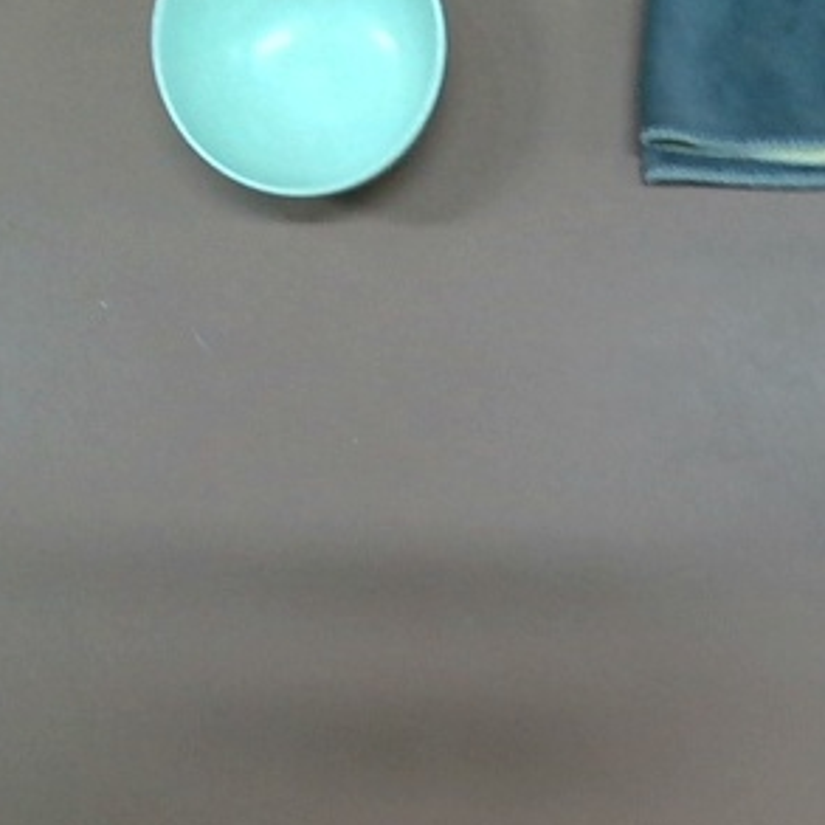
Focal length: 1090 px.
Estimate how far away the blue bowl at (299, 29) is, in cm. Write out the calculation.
Actual span ≈ 13.4 cm
Opposite edges: (153, 46), (443, 46)
Span in pixels = 443 - 153 = 290 px
Distance from the camera = focal length · actual span / span in pixels = 1090 · 13.4 / 290 = 50.4 cm
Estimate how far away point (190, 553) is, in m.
0.579
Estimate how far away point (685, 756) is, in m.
0.568
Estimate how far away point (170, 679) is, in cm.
58.8
